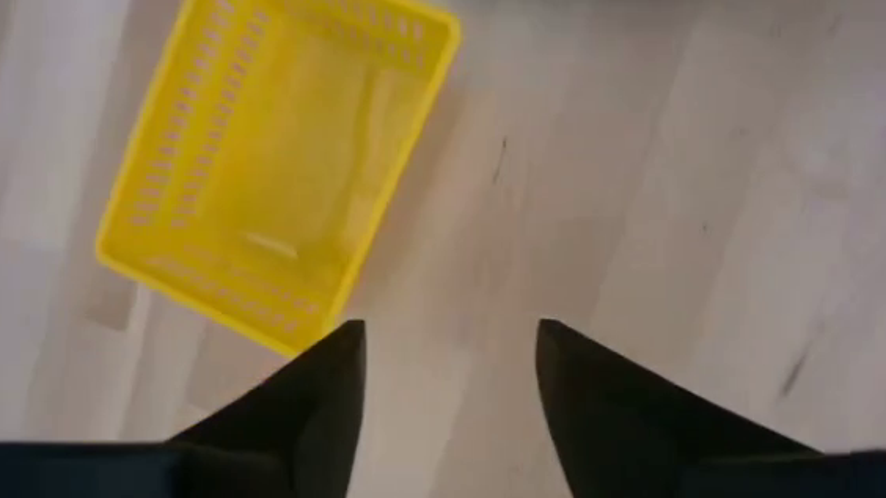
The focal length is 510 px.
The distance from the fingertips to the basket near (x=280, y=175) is 18.6 centimeters.
